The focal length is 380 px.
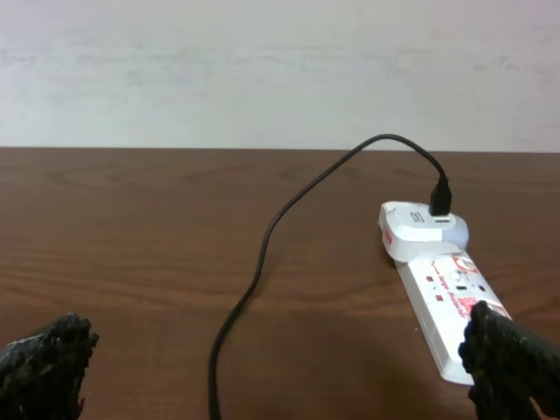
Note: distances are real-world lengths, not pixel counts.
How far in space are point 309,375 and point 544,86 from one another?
1.865ft

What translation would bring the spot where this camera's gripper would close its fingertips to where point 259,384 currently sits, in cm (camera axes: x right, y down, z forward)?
(-1.1, 8.6, 16.7)

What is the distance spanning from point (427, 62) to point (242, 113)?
0.932 feet

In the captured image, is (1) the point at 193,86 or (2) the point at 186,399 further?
(1) the point at 193,86

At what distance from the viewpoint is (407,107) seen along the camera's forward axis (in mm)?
590

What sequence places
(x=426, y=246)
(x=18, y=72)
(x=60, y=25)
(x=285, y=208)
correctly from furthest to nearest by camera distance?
(x=18, y=72) > (x=60, y=25) > (x=285, y=208) > (x=426, y=246)

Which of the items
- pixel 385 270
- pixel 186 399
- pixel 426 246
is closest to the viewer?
pixel 186 399

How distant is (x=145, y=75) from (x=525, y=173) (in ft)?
1.865

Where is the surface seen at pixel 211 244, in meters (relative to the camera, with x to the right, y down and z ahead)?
(-0.072, 0.036, 0.398)

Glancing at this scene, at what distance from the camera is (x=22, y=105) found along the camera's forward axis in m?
0.582

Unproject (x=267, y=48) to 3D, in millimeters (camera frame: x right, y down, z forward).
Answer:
(-18, -233, 543)

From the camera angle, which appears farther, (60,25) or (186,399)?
(60,25)

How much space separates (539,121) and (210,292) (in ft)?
1.896

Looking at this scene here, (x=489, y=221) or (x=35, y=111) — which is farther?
(x=35, y=111)

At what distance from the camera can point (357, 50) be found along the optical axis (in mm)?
546

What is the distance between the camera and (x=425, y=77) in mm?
565

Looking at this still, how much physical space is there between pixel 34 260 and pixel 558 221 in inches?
22.34

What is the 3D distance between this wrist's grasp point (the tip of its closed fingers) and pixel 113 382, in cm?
22.0

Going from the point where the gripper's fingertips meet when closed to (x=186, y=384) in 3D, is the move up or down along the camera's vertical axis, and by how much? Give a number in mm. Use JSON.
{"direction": "down", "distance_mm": 87}

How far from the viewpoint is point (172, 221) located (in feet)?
1.427

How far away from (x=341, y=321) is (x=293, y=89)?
38.1cm

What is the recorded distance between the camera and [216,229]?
1.383ft

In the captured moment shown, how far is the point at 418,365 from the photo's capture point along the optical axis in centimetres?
27.5

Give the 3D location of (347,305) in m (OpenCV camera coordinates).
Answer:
(0.057, 0.081, 0.326)

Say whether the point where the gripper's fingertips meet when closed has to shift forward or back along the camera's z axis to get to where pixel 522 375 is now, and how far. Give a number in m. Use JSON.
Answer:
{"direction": "back", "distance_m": 0.021}

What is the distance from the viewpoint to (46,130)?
1.977 ft

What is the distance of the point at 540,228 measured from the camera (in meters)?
0.424
